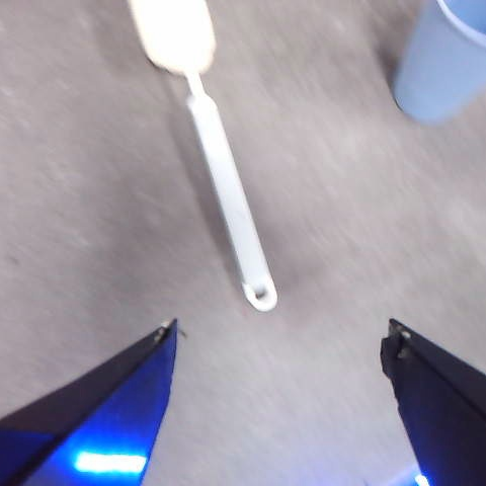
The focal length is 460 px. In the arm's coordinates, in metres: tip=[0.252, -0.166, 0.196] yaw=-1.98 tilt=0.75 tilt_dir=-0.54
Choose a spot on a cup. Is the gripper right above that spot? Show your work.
Cup: pixel (467, 41)
Spot straight below the gripper: (249, 388)
Gap right in the picture ≈ 0.129 m
Gap up in the picture ≈ 0.207 m
Picture right, in the arm's axes = (cos(yaw), sin(yaw)) = (cos(-1.98), sin(-1.98)) = (-0.398, -0.917)
Picture up, in the arm's axes = (-sin(yaw), cos(yaw)) = (0.917, -0.398)
Move = gap right * picture right + gap up * picture up = 0.129 * (-0.398, -0.917) + 0.207 * (0.917, -0.398) = (0.138, -0.201) m
New position = tip + move = (0.252, -0.166) + (0.138, -0.201) = (0.390, -0.367) m
Distance to move = sqrt(0.138^2 + (-0.201)^2) = 0.244 m
Lined up (within 0.02 m)? 0.244 >= 0.02, so no
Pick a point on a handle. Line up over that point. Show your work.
Handle: pixel (259, 291)
Spot straight below the gripper: (249, 388)
Gap right in the picture ≈ 0.005 m
Gap up in the picture ≈ 0.064 m
Picture right, in the arm's axes = (cos(yaw), sin(yaw)) = (cos(-1.98), sin(-1.98)) = (-0.398, -0.917)
Picture up, in the arm's axes = (-sin(yaw), cos(yaw)) = (0.917, -0.398)
Move = gap right * picture right + gap up * picture up = 0.005 * (-0.398, -0.917) + 0.064 * (0.917, -0.398) = (0.057, -0.030) m
New position = tip + move = (0.252, -0.166) + (0.057, -0.030) = (0.309, -0.196) m
Distance to move = sqrt(0.057^2 + (-0.030)^2) = 0.064 m
Lined up before the move (within 0.02 m)? 0.064 >= 0.02, so no
